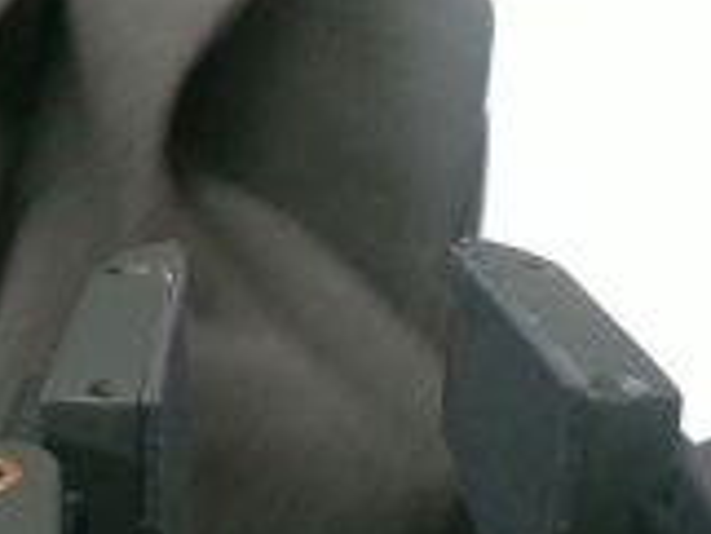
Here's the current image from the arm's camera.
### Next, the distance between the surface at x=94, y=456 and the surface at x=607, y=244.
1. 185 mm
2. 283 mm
1

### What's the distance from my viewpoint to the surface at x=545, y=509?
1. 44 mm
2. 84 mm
2

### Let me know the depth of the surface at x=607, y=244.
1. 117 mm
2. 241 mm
2

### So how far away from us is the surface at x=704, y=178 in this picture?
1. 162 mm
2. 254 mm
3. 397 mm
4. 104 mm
2

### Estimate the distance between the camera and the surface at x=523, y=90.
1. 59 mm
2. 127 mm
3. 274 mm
3

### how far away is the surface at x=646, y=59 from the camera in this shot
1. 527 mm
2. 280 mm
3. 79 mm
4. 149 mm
2

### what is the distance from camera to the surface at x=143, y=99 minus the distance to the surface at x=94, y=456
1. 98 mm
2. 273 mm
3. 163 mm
1

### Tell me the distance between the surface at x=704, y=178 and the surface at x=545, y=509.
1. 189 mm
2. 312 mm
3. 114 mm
1

